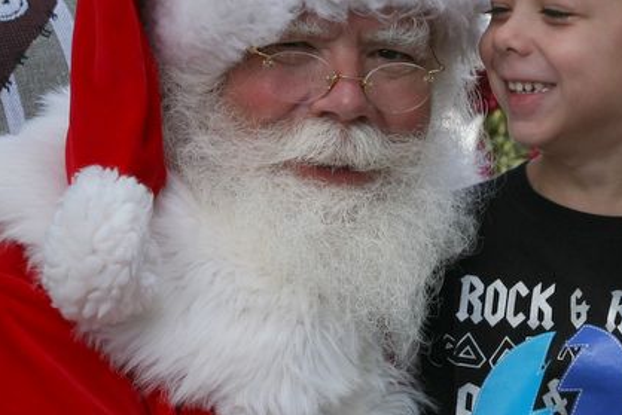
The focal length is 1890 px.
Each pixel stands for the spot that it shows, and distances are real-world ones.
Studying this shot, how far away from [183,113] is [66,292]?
35 cm

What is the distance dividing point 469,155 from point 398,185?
222 mm

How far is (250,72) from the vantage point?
2.21 m

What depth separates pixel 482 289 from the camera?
2244 mm

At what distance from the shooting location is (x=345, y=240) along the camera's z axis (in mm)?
2189

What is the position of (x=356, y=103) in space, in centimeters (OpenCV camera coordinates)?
(5, -12, 216)

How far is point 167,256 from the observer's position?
2.16m

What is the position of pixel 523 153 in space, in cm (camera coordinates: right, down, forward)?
(60, -15, 530)

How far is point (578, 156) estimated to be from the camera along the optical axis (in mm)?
2221

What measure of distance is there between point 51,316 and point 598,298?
0.61 meters

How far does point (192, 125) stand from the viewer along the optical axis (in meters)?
2.26

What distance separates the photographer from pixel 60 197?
212cm

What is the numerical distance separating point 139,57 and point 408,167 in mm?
374

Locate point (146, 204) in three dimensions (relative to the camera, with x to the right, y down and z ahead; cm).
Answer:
(-18, 0, 204)

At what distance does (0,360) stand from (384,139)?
0.52m

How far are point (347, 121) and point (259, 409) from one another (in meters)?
0.35

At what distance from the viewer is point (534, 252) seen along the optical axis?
2209 millimetres

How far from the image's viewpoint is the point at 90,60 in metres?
2.07
